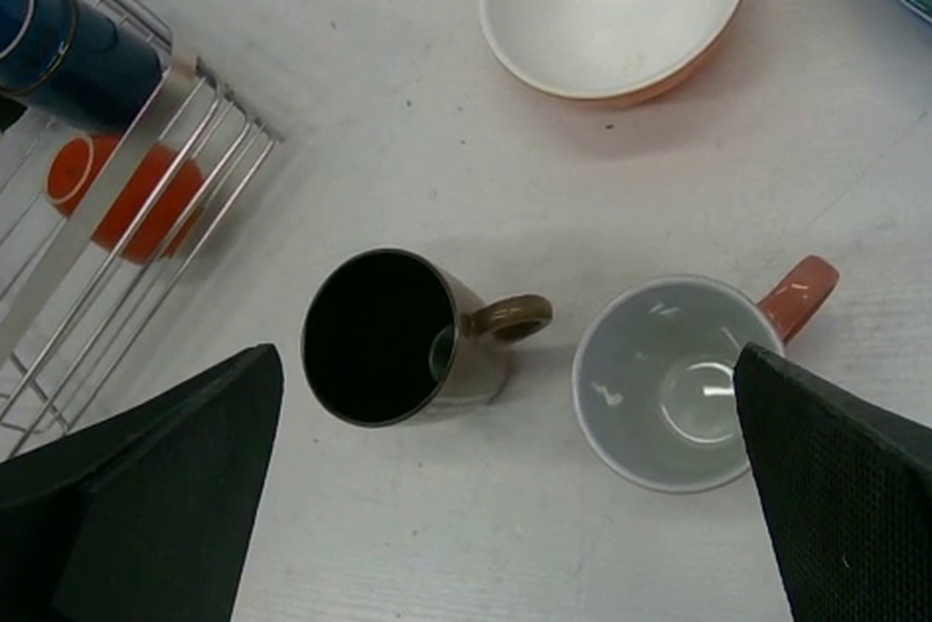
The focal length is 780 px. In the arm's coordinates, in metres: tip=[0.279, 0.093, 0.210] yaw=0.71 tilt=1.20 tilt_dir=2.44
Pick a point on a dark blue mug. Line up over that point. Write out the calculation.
Dark blue mug: at (52, 52)
Going straight down, the gripper lands at: (681, 419)
Error right in the image ≈ -0.286 m
Error up in the image ≈ 0.183 m
Image right, in the arm's axes = (cos(yaw), sin(yaw)) = (cos(0.71), sin(0.71)) = (0.758, 0.652)
Image up, in the arm's axes = (-sin(yaw), cos(yaw)) = (-0.652, 0.758)
Move = error right × image right + error up × image up = -0.286 × (0.758, 0.652) + 0.183 × (-0.652, 0.758) = (-0.336, -0.048) m
Goal = tip + move = (0.279, 0.093) + (-0.336, -0.048) = (-0.057, 0.045) m
Length of the move = √((-0.336)² + (-0.048)²) = 0.339 m
Lined up to begin with (within 0.02 m)? 0.339 ≥ 0.02, so no
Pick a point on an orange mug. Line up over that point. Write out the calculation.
Orange mug: at (79, 160)
Going straight down, the gripper lands at: (681, 419)
Error right in the image ≈ -0.268 m
Error up in the image ≈ 0.125 m
Image right, in the arm's axes = (cos(yaw), sin(yaw)) = (cos(0.71), sin(0.71)) = (0.758, 0.652)
Image up, in the arm's axes = (-sin(yaw), cos(yaw)) = (-0.652, 0.758)
Move = error right × image right + error up × image up = -0.268 × (0.758, 0.652) + 0.125 × (-0.652, 0.758) = (-0.285, -0.080) m
Goal = tip + move = (0.279, 0.093) + (-0.285, -0.080) = (-0.006, 0.013) m
Length of the move = √((-0.285)² + (-0.080)²) = 0.296 m
Lined up to begin with (within 0.02 m)? 0.296 ≥ 0.02, so no
